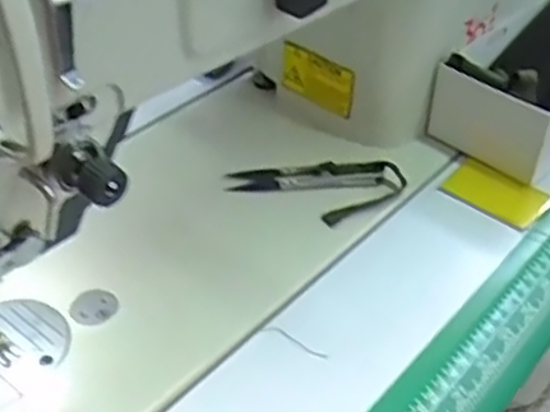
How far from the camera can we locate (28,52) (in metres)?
0.256

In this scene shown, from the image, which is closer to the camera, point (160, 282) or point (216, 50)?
point (216, 50)

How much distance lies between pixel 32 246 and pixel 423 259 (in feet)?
0.719

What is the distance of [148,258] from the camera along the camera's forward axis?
0.468 meters

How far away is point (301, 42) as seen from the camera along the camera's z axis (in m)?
0.541

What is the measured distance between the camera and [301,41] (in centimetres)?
54.0

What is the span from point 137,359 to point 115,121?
5.33 inches

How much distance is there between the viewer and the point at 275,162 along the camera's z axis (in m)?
0.538

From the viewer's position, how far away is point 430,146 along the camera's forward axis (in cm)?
55.6

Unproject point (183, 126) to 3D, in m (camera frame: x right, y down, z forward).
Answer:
(-0.065, -0.056, 0.567)

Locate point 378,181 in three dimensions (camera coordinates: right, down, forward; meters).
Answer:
(0.067, -0.016, 0.516)

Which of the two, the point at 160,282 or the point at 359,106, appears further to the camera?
the point at 359,106

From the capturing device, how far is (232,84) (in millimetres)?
604

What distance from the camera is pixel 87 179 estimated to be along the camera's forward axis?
32.0 cm

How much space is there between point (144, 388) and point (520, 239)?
0.240m

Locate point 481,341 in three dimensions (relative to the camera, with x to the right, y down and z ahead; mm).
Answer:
(112, 73, 429)

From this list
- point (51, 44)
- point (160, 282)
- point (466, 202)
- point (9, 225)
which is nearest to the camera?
point (51, 44)

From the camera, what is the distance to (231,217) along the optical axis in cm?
49.6

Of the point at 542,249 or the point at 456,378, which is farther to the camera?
the point at 542,249

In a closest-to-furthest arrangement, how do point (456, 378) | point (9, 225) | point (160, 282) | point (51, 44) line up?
1. point (51, 44)
2. point (9, 225)
3. point (456, 378)
4. point (160, 282)

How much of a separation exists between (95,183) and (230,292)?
15.4cm

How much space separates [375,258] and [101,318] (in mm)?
153

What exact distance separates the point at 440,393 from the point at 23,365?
20.9cm
